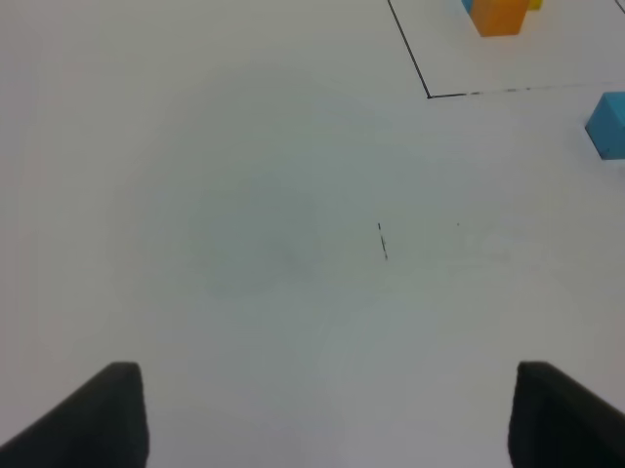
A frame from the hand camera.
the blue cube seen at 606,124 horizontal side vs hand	right
